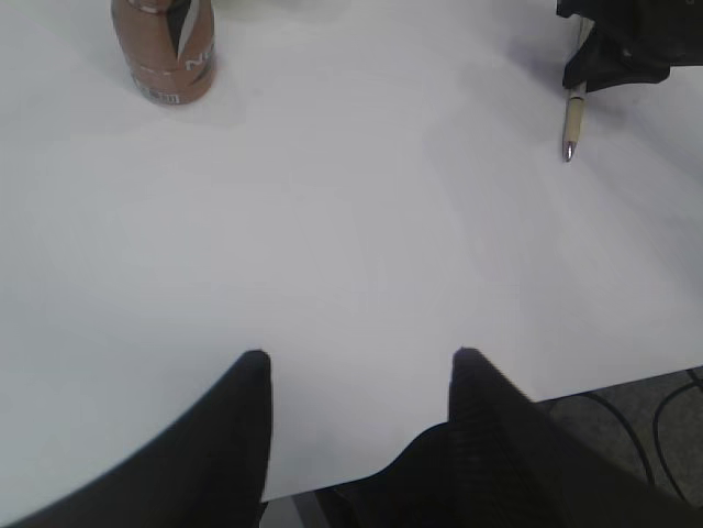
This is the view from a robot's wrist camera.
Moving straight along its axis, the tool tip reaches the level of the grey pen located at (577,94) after 36.3 centimeters.
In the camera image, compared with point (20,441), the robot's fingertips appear higher.
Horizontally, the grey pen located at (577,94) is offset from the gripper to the right.
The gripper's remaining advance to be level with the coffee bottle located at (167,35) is 21.6 centimeters.
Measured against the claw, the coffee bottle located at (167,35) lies left.
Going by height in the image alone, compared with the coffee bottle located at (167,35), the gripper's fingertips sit lower.
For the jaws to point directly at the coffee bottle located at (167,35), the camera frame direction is up.
